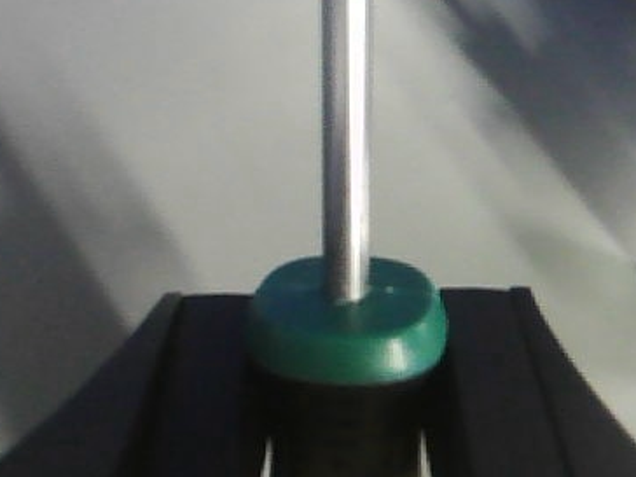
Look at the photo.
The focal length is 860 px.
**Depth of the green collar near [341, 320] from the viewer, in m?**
0.103 m or so.

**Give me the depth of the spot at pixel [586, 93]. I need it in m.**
That's 0.274 m.

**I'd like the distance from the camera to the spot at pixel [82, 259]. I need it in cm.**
The camera is 19.2 cm from the spot at pixel [82, 259].

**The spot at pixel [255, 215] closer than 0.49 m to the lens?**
Yes.

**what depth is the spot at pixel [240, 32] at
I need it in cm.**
Depth: 22.5 cm.

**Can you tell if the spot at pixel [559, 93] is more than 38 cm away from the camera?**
No.

